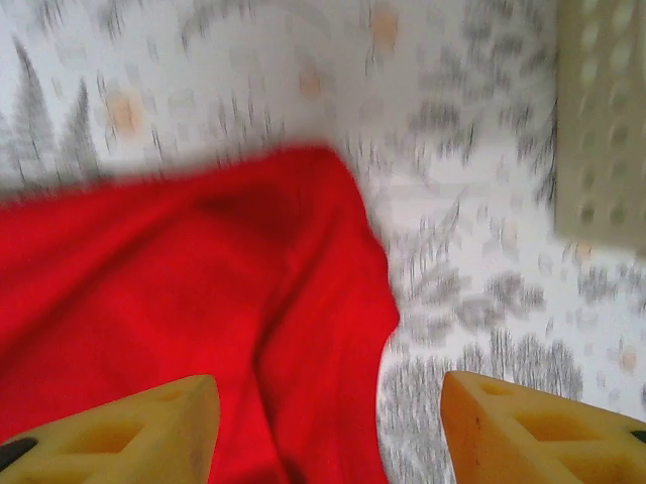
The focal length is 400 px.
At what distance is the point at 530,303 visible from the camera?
0.624 feet

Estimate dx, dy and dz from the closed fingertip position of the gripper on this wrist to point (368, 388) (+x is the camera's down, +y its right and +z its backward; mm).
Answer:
(31, 18, -85)

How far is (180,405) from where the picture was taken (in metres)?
0.074

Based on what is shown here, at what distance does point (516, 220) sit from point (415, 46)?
93 millimetres

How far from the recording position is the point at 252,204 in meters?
0.167

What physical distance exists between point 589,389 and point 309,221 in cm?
16.7

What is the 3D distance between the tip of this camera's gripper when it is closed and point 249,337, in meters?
0.082

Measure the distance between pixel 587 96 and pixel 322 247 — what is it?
0.417 feet

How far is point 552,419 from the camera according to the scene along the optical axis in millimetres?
71

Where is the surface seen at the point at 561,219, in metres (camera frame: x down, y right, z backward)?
(-0.010, 0.110, -0.183)

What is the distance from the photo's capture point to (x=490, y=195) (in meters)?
0.184

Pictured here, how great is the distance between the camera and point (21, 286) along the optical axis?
0.487 ft

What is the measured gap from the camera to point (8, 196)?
0.154 meters

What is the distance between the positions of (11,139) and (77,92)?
3.1 cm

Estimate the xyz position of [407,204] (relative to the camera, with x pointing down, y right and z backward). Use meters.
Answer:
(-0.017, 0.037, -0.178)

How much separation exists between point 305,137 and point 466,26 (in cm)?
9.1

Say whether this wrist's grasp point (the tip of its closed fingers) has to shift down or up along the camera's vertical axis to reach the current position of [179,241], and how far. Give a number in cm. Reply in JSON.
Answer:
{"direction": "up", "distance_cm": 3.6}

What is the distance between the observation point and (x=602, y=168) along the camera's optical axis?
0.154m

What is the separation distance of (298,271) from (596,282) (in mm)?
149

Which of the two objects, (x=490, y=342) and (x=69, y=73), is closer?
(x=69, y=73)

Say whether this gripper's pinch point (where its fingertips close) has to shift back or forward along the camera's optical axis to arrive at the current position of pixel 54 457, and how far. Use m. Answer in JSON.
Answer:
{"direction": "back", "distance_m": 0.034}

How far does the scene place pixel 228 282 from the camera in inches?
6.52

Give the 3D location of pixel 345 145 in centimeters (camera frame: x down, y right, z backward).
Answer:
(-4.2, 0.9, -17.3)

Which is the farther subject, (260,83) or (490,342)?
(490,342)

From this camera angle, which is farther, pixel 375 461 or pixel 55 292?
pixel 375 461
